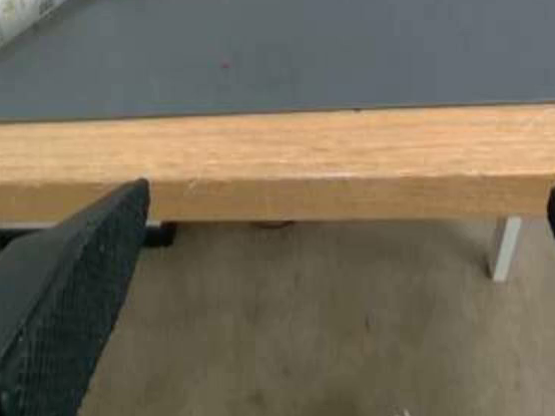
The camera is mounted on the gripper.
Please report the distance between the lens and point x=59, y=397. In centimeters, please.
~8.1 centimetres

How far is point x=220, y=257 from me, looking through this camera (centimeters)?
~116.1 centimetres

For this image, determine the depth of point x=531, y=71. In centimeters, please.
~22.1 centimetres

What is the Euclidean distance between point x=220, y=257 and point x=432, y=350 (centimeters)?
~50.2 centimetres

